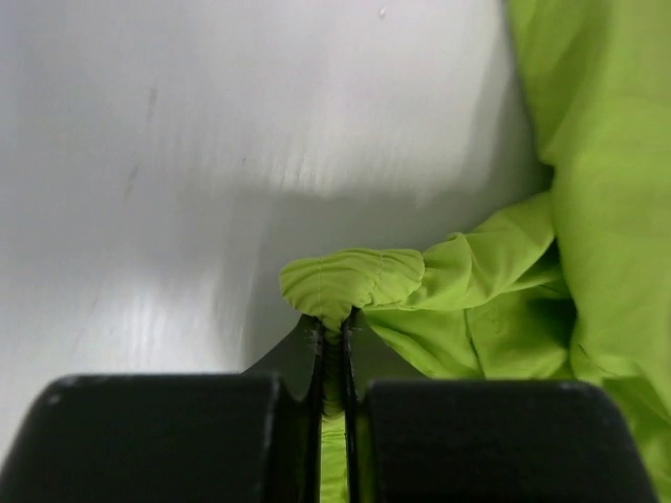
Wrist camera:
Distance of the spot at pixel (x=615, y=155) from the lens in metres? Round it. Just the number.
0.15

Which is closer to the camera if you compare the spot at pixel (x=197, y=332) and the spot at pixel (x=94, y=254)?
spot at pixel (x=94, y=254)

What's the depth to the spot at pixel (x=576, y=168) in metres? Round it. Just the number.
0.16

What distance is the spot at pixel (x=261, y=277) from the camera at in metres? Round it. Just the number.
0.16

